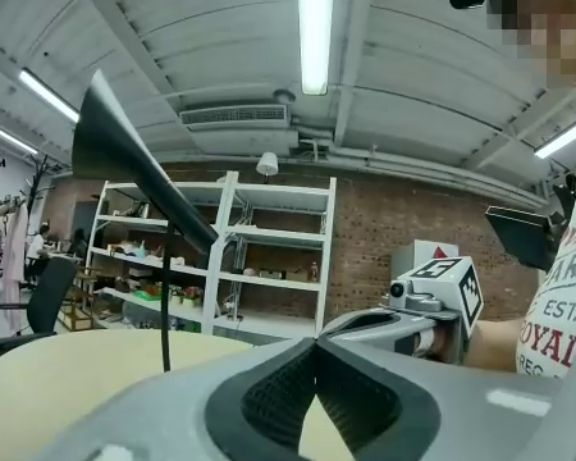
The point at <304, 333> sits 149 centimeters from the camera.
The z-distance from the camera to the point at <158, 268> is 240 centimeters.
The distance between the lens and the point at <433, 202> is 213 centimeters.
The z-distance from the camera to the point at <479, 275> is 182 centimeters.
